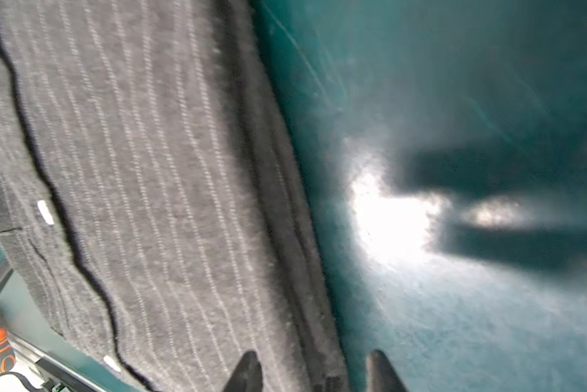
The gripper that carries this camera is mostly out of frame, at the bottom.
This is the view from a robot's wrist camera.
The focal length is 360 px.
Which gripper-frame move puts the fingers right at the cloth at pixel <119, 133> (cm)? Left: 6.3 cm, up: 4.1 cm and forward: 5.8 cm.
